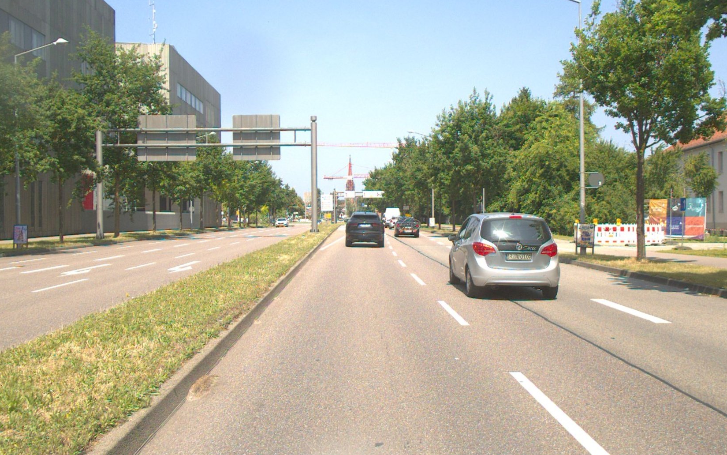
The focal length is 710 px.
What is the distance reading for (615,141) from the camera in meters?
56.0

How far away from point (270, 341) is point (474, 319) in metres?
3.42

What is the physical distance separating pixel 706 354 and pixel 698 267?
12.8 m

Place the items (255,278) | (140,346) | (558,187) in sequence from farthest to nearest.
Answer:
(558,187), (255,278), (140,346)

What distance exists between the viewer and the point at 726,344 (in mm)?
8783

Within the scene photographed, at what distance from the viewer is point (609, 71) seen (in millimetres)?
22509

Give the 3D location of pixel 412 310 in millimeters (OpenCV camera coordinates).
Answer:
(783, 1261, 11427)

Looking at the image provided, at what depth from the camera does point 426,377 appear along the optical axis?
22.3ft

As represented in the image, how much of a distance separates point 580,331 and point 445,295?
13.6 feet

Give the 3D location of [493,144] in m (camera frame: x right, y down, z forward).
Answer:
(8.96, -5.50, 49.17)

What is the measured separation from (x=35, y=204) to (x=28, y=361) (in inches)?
2070

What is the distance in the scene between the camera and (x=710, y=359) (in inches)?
306

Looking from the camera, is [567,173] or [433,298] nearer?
[433,298]

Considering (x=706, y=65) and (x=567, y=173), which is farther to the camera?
(x=567, y=173)

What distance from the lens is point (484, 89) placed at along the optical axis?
51.6 meters

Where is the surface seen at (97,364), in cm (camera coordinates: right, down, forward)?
(-228, 112, 613)

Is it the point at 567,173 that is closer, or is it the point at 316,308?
the point at 316,308

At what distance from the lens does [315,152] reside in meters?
49.1

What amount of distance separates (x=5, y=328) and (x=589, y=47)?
18.4m

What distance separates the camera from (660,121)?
22400 millimetres

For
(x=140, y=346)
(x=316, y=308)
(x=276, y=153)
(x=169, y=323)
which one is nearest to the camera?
(x=140, y=346)

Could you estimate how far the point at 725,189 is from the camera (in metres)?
64.4

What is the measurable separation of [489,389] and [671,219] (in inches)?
1742
